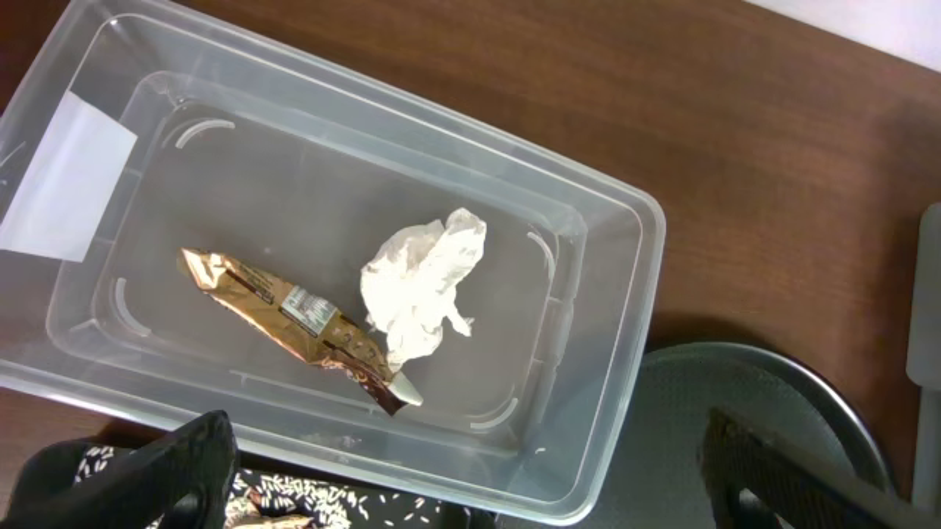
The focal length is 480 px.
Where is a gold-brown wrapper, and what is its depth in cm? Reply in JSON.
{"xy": [296, 316], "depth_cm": 29.7}
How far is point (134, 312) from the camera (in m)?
0.300
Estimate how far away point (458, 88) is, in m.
0.365
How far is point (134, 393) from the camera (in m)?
0.242
